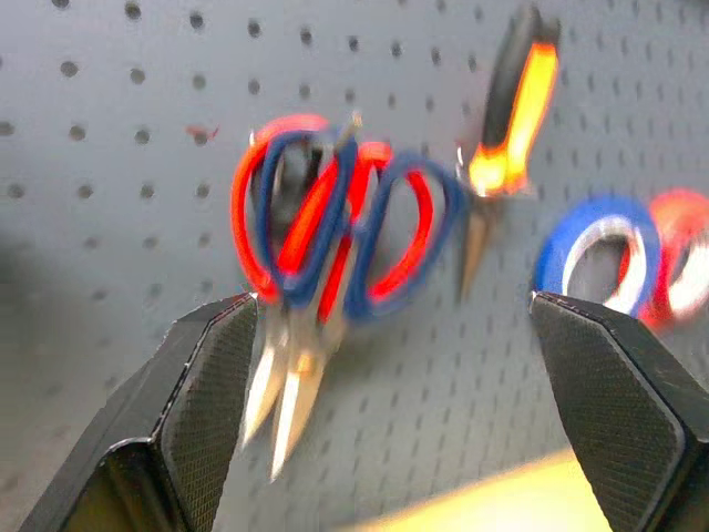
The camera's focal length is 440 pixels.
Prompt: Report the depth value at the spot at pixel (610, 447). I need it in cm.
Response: 7.4 cm.

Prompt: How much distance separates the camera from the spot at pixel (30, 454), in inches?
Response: 9.2 in.

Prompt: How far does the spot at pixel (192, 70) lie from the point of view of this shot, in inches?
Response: 7.9 in.

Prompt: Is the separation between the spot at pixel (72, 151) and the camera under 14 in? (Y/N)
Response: Y.

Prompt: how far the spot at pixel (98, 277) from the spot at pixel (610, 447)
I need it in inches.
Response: 8.8 in.

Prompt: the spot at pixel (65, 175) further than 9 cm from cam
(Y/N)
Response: Y.

